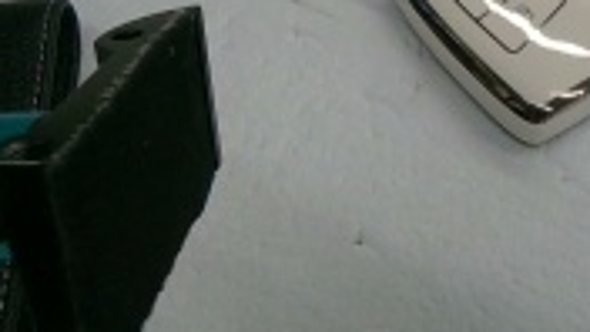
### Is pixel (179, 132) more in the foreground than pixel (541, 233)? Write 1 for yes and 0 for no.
1

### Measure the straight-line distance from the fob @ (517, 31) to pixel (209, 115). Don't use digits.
nine centimetres

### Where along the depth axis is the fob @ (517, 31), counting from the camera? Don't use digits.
seventeen centimetres

